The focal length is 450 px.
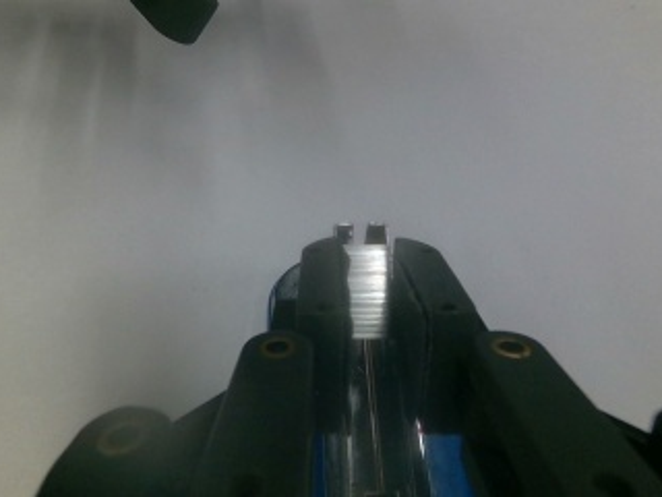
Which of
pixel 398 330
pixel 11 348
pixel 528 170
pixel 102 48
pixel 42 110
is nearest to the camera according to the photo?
pixel 398 330

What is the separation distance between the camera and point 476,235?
0.169m

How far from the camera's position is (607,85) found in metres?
0.212

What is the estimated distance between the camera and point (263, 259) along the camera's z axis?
0.164m

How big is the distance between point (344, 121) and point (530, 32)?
118 mm

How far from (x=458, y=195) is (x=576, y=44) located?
12.3 cm

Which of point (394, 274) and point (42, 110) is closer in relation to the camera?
point (394, 274)

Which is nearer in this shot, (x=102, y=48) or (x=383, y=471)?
(x=383, y=471)

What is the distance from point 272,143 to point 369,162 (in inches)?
1.69

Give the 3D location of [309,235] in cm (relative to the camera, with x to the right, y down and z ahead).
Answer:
(-0.8, -0.5, 17.0)

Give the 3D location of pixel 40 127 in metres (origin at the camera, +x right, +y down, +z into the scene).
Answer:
(-0.132, -0.055, 0.202)

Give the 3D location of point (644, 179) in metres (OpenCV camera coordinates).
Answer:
(0.127, -0.028, 0.182)

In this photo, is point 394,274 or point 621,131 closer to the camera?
point 394,274

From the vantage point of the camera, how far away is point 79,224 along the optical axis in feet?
0.568

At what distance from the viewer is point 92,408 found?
0.137 meters

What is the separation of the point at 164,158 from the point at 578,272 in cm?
16.8

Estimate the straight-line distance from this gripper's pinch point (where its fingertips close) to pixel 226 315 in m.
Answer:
0.061

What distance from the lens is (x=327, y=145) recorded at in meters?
0.194

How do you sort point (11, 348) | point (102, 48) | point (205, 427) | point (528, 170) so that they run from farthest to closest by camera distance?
point (102, 48) > point (528, 170) > point (11, 348) > point (205, 427)

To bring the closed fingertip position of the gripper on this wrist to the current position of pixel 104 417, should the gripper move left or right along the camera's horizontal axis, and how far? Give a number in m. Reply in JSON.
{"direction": "left", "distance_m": 0.039}

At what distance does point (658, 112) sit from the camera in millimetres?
202

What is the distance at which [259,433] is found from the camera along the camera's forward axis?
0.054 meters

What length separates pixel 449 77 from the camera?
216 millimetres

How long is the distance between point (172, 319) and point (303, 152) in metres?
0.087

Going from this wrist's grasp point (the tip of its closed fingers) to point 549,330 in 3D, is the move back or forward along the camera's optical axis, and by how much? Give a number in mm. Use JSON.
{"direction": "forward", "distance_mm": 37}

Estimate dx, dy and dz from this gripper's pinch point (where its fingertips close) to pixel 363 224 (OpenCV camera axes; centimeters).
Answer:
(0.5, -1.5, 5.9)

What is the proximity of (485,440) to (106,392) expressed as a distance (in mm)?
120
